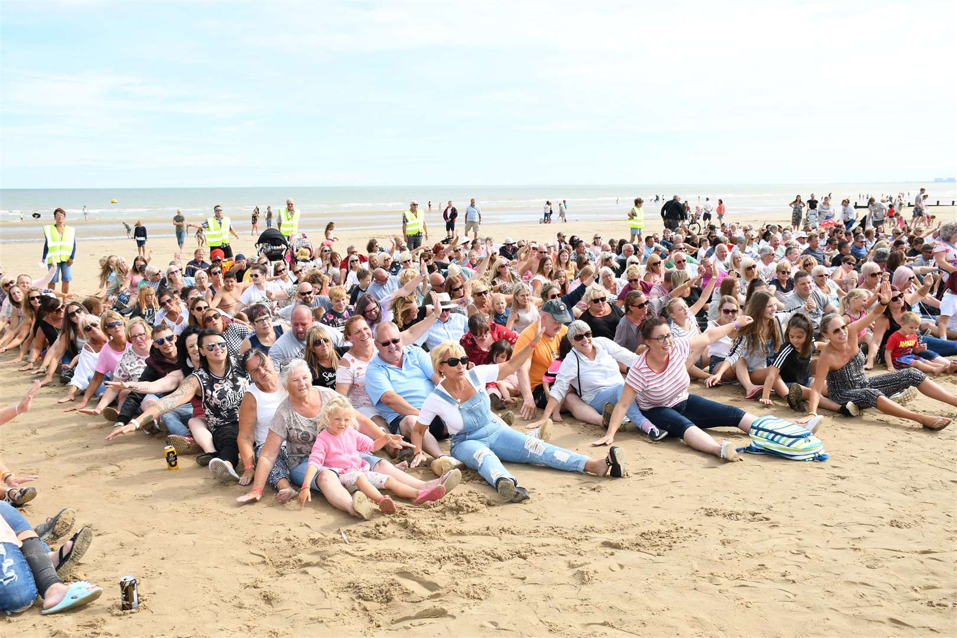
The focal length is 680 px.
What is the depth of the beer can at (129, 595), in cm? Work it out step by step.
Opposite edges: (128, 575), (130, 610)
Actual size ≈ 19.0 cm
Size in pixels = sqrt((130 - 128)^2 + (610 - 575)^2) = 35 px
Distance from the camera = focal length * actual size / size in pixels = 680 * 19.0 / 35 = 369.1 cm
